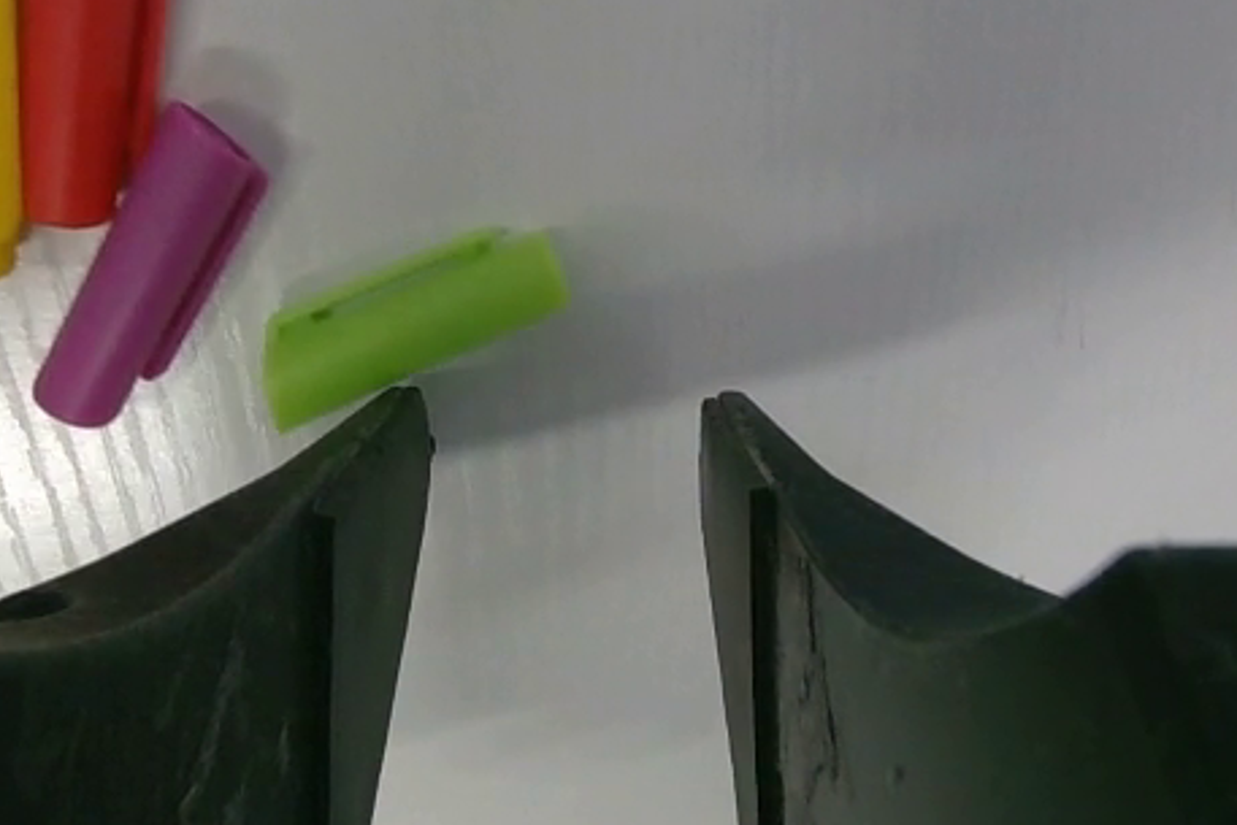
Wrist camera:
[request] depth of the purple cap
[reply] I'd estimate 12.9 cm.
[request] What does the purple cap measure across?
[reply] 1.4 cm
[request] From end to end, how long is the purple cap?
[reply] 4.2 cm end to end.
